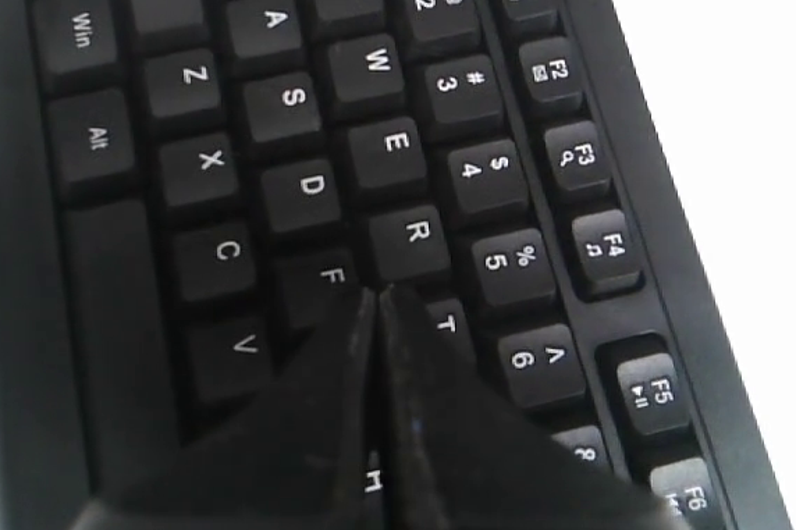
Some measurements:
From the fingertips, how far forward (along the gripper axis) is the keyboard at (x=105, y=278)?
18 millimetres
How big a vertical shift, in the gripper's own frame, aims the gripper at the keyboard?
9 millimetres up
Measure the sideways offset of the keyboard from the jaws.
52 millimetres to the left
